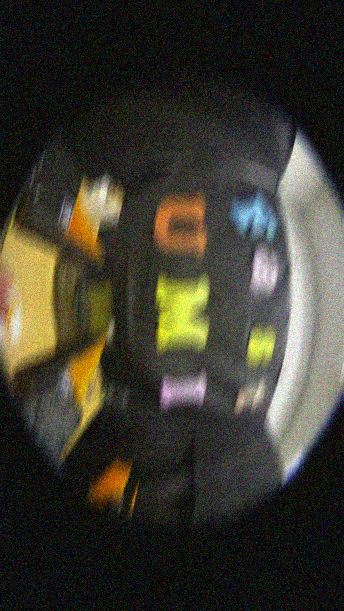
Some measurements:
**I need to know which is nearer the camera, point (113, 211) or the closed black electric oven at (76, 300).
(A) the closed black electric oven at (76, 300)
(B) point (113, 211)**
A

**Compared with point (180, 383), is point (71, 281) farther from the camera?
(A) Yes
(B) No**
B

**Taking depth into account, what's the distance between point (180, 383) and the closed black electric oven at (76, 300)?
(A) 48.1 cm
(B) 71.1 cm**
B

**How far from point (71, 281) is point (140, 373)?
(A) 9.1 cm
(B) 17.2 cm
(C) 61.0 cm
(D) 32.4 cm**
C

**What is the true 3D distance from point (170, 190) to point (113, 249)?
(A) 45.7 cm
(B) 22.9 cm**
A

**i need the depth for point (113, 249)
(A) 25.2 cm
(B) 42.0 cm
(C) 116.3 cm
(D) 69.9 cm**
D

